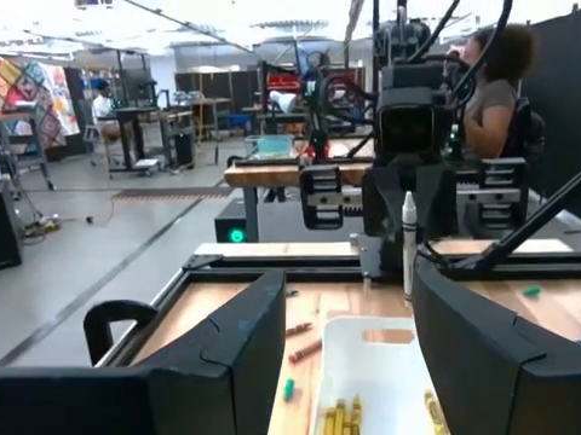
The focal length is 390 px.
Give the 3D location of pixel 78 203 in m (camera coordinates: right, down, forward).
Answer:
(-2.401, -0.157, 4.598)

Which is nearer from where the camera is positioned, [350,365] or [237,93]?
[350,365]

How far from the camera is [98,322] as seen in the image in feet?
1.827

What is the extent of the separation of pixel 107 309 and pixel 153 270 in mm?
2413

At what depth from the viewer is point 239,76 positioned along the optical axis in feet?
18.059

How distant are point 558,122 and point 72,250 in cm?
415.5

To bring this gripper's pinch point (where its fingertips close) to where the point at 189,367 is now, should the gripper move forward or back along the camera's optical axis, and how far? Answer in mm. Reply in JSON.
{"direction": "back", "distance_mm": 51}

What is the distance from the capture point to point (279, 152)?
208.2 centimetres

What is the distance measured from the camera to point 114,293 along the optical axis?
8.398ft

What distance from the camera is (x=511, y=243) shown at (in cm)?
62.3

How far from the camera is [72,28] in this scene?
203.28 inches

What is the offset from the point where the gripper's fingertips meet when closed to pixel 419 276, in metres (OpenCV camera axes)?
(0.016, -0.005, -0.008)

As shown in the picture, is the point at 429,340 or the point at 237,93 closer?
the point at 429,340

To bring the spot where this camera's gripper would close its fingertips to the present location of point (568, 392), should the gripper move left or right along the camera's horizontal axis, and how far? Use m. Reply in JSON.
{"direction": "right", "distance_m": 0.019}

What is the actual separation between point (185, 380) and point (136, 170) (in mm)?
6364

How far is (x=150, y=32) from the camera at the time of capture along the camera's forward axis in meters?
5.303

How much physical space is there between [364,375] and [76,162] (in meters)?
6.751

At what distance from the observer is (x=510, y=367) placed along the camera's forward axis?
6.0 centimetres

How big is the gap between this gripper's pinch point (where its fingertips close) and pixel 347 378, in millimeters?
355

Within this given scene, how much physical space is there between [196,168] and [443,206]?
5.949m

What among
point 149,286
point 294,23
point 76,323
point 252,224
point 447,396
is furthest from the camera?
point 294,23

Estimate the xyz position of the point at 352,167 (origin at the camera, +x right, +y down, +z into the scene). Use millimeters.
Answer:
(266, -213, 1654)

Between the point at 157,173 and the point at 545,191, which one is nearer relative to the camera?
the point at 545,191

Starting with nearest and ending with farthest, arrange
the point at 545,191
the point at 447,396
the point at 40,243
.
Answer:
the point at 447,396, the point at 545,191, the point at 40,243

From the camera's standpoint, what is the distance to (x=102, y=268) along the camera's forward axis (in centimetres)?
293.1

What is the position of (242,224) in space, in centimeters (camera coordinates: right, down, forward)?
(-26.1, 3.7, 219.9)

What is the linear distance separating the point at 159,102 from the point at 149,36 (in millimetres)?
842
